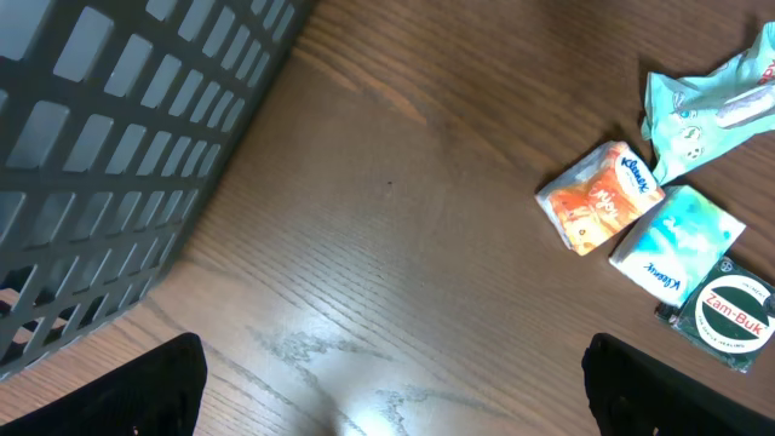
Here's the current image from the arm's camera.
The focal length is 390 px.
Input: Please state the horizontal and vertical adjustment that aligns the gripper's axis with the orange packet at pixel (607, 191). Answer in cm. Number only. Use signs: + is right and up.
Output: (15.1, -3.0)
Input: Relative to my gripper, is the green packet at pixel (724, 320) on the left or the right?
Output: right
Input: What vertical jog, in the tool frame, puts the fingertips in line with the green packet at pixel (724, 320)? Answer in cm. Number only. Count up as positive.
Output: -11.4
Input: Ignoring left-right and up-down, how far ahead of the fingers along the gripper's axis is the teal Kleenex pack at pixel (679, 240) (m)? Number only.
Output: 0.168
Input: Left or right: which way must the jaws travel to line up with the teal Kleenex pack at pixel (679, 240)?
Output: right
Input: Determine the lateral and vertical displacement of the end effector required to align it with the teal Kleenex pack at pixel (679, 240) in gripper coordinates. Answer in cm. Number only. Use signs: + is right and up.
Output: (20.3, -6.1)
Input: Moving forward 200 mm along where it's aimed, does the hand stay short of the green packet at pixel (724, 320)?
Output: no
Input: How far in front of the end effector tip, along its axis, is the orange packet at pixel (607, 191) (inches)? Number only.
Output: 7.2
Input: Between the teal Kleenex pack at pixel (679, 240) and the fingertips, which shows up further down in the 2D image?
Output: the fingertips
